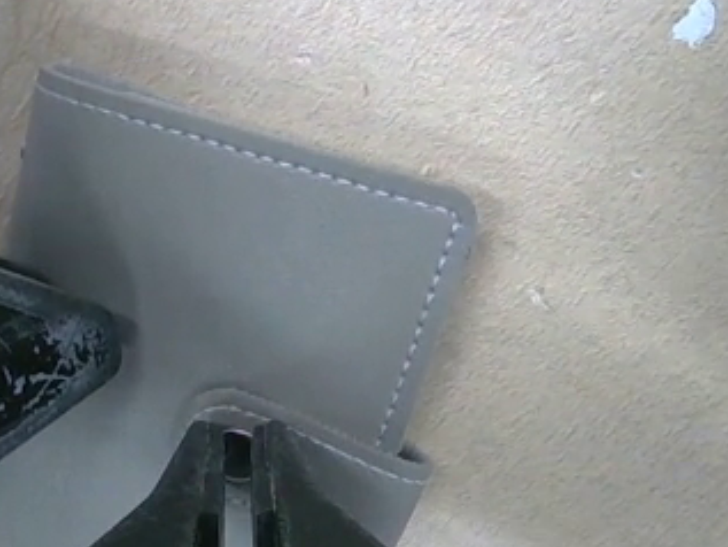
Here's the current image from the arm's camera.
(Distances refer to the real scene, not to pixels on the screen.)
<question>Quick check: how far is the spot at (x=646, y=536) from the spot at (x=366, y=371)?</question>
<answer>Roughly 58 mm.</answer>
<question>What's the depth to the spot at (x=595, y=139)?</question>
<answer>Roughly 146 mm.</answer>
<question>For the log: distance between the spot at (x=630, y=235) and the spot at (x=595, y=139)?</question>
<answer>Roughly 16 mm.</answer>
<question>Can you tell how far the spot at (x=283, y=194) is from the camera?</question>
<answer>Roughly 145 mm.</answer>
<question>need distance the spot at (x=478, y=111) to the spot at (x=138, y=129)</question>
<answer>Roughly 55 mm.</answer>
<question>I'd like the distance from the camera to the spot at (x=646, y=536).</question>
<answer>Roughly 159 mm.</answer>
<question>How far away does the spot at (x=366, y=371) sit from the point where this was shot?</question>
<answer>Roughly 148 mm.</answer>
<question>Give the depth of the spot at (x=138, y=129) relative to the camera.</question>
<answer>Roughly 148 mm.</answer>
